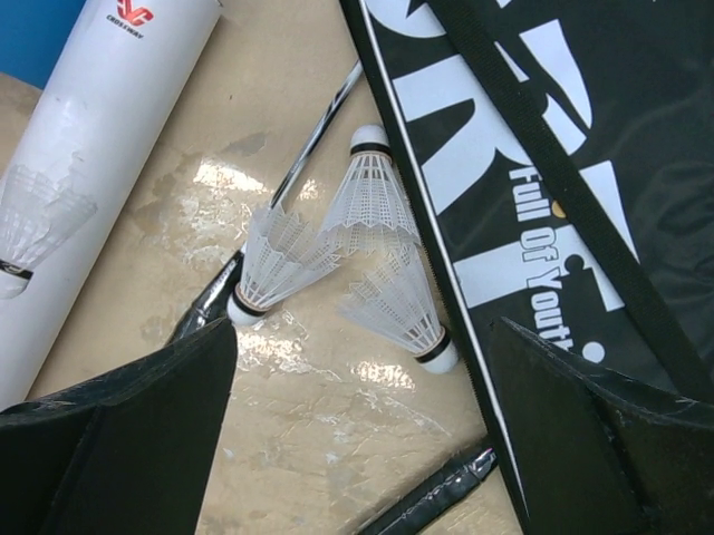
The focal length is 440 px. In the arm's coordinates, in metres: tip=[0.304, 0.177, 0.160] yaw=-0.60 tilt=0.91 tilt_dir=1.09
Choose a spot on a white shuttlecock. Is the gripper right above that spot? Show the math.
White shuttlecock: pixel (42, 212)
Where the gripper would land: (391, 310)
Error right in the image ≈ -0.211 m
Error up in the image ≈ 0.058 m
Image right, in the arm's axes = (cos(yaw), sin(yaw)) = (cos(-0.60), sin(-0.60)) = (0.825, -0.565)
Image up, in the arm's axes = (-sin(yaw), cos(yaw)) = (0.565, 0.825)
Move = error right × image right + error up × image up = -0.211 × (0.825, -0.565) + 0.058 × (0.565, 0.825) = (-0.141, 0.167) m
Target = tip + move = (0.304, 0.177) + (-0.141, 0.167) = (0.163, 0.344) m
Distance to move = √((-0.141)² + 0.167²) = 0.219 m
Lined up (within 0.02 m)? 0.219 ≥ 0.02, so no
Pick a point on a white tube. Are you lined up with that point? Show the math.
White tube: pixel (129, 56)
Where the gripper would land: (391, 310)
Error right in the image ≈ -0.151 m
Error up in the image ≈ 0.148 m
Image right, in the arm's axes = (cos(yaw), sin(yaw)) = (cos(-0.60), sin(-0.60)) = (0.825, -0.565)
Image up, in the arm's axes = (-sin(yaw), cos(yaw)) = (0.565, 0.825)
Move = error right × image right + error up × image up = -0.151 × (0.825, -0.565) + 0.148 × (0.565, 0.825) = (-0.041, 0.207) m
Target = tip + move = (0.304, 0.177) + (-0.041, 0.207) = (0.263, 0.384) m
Distance to move = √((-0.041)² + 0.207²) = 0.211 m
Lined up (within 0.02 m)? 0.211 ≥ 0.02, so no
